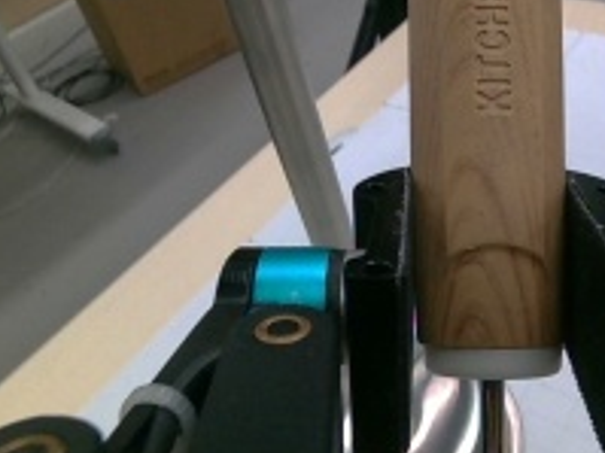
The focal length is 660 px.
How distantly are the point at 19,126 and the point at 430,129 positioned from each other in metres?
2.107

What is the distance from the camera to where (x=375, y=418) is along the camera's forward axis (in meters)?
0.082

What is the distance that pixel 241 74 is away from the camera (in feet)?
6.553

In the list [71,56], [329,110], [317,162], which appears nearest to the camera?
[317,162]

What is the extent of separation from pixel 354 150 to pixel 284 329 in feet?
1.773

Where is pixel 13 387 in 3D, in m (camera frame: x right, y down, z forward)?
(-0.198, 0.112, 0.511)

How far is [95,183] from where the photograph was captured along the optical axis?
175.5cm

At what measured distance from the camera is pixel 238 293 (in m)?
0.085

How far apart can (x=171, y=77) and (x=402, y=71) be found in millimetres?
1452

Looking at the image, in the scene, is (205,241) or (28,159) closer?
(205,241)

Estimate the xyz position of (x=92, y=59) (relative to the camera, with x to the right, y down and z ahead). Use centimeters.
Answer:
(-66.1, -54.1, 225.0)

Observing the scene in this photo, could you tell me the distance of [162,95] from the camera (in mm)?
2000

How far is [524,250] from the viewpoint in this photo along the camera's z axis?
9.3cm

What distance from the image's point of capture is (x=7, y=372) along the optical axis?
1386mm

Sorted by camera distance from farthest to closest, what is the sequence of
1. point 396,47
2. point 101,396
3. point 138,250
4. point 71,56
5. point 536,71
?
point 71,56, point 138,250, point 396,47, point 101,396, point 536,71

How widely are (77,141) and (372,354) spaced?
1949mm

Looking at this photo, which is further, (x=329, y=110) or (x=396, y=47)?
(x=396, y=47)

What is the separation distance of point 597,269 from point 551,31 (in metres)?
0.040

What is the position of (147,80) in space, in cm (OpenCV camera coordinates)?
(-43.5, -42.2, 198.9)

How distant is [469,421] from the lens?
387 mm

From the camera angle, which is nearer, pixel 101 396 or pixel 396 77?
pixel 101 396

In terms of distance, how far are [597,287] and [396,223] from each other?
0.091 feet

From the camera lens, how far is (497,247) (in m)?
0.093
